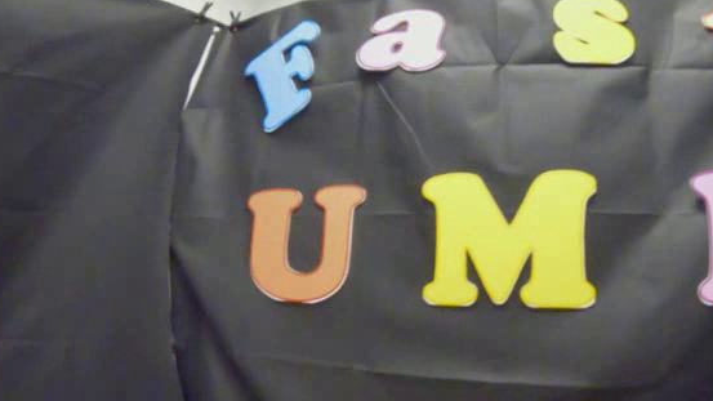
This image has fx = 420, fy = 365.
Out of the point at (168, 112) and the point at (236, 284), closest to the camera is the point at (236, 284).
Of the point at (411, 208) and the point at (284, 139), the lower depth value goes to the point at (411, 208).
The photo places the point at (337, 157) at a depth of 104.0cm.
The point at (272, 342) has a depth from the camera of 97.1cm.
The actual distance between the point at (168, 112) and the point at (411, 208) is close to 91.4cm.
Along the camera's viewing axis, the point at (614, 352) is 61.4cm out.
The direct distance between the point at (337, 157) and the point at (284, 139) works out to 19.9cm.
